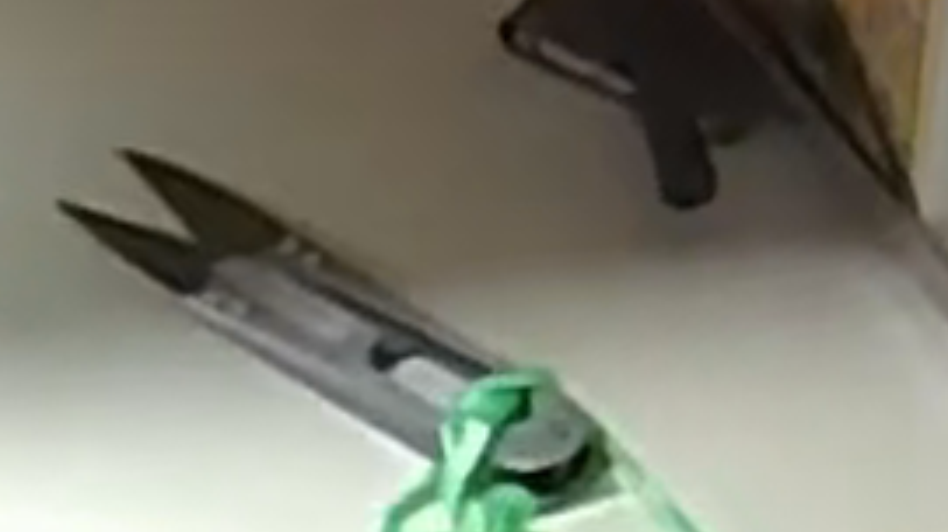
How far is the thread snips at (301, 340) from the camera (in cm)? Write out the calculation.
Opposite edges: (66, 199), (558, 505)
Actual size ~ 8.9 cm
Size in pixels = sqrt((558 - 66)**2 + (505 - 199)**2) = 579 px
Focal length ~ 2750 px
Distance = focal length * actual size / size in pixels = 2750 * 8.9 / 579 = 42.3 cm
